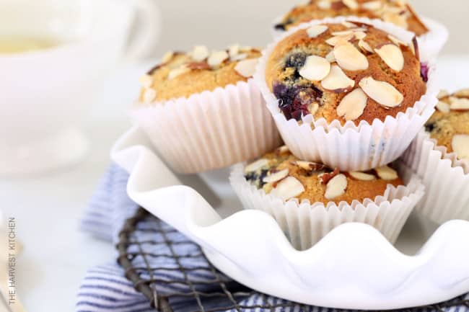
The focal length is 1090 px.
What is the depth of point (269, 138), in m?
0.479
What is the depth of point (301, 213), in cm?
41.0
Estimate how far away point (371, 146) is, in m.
0.417
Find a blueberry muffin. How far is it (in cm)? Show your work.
Pixel: (345, 73)
Edges: (266, 72), (426, 75)
Apparent size = sqrt((426 - 266)**2 + (75 - 72)**2) = 160 px
Actual size ~ 6.2 cm
Depth = focal length * actual size / apparent size = 1090 * 6.2 / 160 = 42.2 cm
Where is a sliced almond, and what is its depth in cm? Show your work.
Pixel: (382, 92)
Edges: (360, 81), (401, 103)
Apparent size = sqrt((401 - 360)**2 + (103 - 81)**2) = 47 px
Actual size ~ 1.8 cm
Depth = focal length * actual size / apparent size = 1090 * 1.8 / 47 = 41.7 cm
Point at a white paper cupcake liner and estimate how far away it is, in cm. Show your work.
Pixel: (332, 215)
Edges: (244, 207), (411, 210)
Apparent size = sqrt((411 - 244)**2 + (210 - 207)**2) = 167 px
Actual size ~ 6.4 cm
Depth = focal length * actual size / apparent size = 1090 * 6.4 / 167 = 41.8 cm
